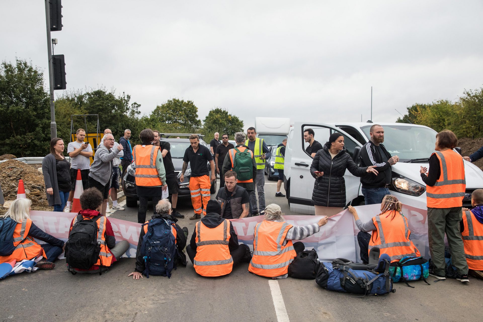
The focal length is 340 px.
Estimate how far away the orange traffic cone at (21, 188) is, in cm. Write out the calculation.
Edges: (20, 179), (21, 198)
Physical size: about 33.0 cm
Size in the image = sqrt((21 - 20)^2 + (198 - 179)^2) = 19 px
Distance from the camera = focal length * physical size / size in the image = 340 * 33.0 / 19 = 590.5 cm
